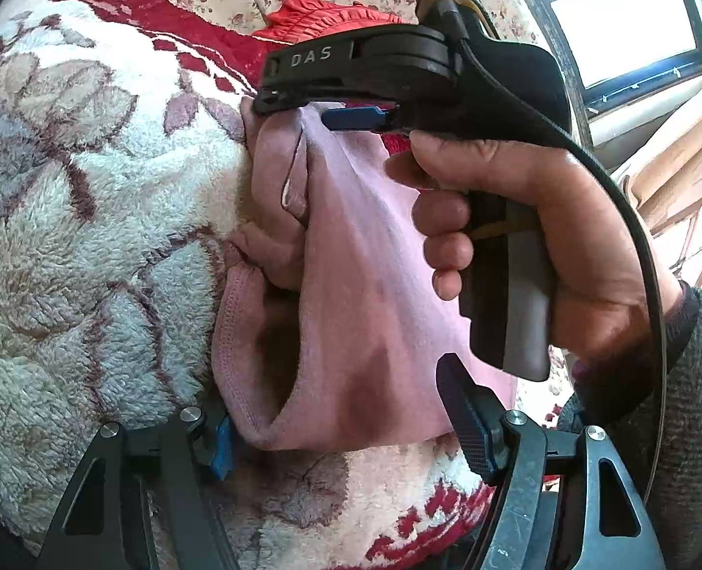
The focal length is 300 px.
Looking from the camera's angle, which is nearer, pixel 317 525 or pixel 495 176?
pixel 495 176

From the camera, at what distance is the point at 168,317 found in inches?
8.28

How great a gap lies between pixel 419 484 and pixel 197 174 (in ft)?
1.754

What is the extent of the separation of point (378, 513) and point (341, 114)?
46.3 cm

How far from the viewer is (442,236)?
139 mm

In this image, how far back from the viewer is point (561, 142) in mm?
78

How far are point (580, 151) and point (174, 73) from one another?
0.429 m

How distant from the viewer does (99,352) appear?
0.510 ft

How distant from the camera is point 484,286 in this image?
0.131 metres

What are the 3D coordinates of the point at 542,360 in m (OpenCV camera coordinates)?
(0.089, 0.035, 0.115)

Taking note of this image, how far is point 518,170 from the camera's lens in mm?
93

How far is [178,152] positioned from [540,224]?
317mm

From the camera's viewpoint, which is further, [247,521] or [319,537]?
[319,537]

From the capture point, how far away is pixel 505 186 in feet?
0.333

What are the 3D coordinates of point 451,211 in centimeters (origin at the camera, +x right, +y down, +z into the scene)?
(4.6, -3.4, 12.9)

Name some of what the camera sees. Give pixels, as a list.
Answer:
- small pink garment [356, 269]
- grey knit sleeve [686, 405]
- window [623, 27]

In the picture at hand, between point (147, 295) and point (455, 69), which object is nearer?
point (455, 69)

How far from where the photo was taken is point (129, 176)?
205 mm
